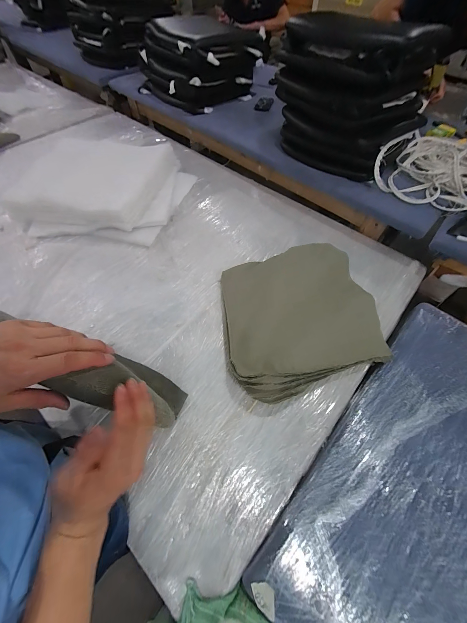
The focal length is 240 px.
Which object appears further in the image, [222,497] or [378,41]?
[378,41]

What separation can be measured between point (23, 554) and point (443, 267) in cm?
119.2

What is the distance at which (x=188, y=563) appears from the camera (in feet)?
1.610

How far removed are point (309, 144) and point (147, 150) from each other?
736 mm

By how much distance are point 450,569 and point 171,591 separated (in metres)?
0.534

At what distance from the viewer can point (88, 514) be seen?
26.0 centimetres

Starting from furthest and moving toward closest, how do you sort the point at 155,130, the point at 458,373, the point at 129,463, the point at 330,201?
the point at 155,130
the point at 330,201
the point at 458,373
the point at 129,463

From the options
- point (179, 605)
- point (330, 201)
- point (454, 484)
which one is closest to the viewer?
point (179, 605)

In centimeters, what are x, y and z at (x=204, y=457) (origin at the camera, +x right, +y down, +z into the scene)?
(-6.9, 34.3, 58.0)

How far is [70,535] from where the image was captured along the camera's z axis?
25.6cm

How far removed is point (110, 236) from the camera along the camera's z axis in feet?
3.140

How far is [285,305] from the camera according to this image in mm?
757

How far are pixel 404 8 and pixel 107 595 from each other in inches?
100.31

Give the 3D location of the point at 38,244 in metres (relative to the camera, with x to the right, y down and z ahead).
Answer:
(-0.767, -0.265, 0.965)

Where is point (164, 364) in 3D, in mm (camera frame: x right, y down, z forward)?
(-196, 150, 703)

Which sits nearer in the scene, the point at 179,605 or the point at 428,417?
the point at 179,605

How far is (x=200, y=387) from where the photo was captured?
26.40 inches

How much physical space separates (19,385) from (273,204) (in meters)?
1.075

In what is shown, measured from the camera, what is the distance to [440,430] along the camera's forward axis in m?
0.594

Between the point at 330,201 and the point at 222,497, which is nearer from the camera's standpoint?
the point at 222,497

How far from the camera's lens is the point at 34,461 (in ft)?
0.992

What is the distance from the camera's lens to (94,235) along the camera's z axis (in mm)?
965

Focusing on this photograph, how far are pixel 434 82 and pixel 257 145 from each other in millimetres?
869
